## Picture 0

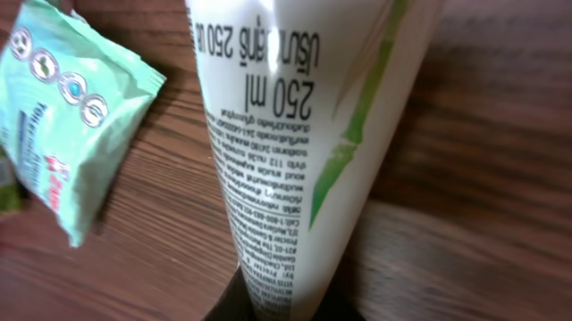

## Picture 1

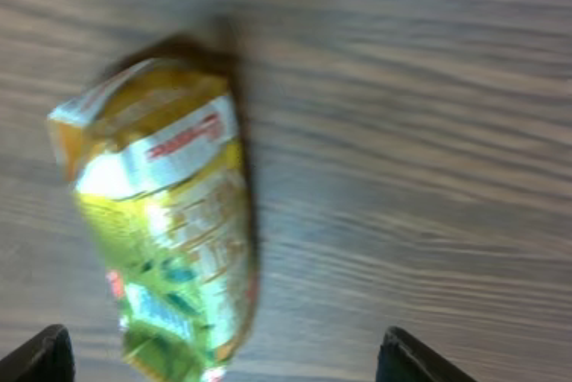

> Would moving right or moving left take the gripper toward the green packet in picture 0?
Left.
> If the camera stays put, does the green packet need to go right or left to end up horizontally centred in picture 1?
Right.
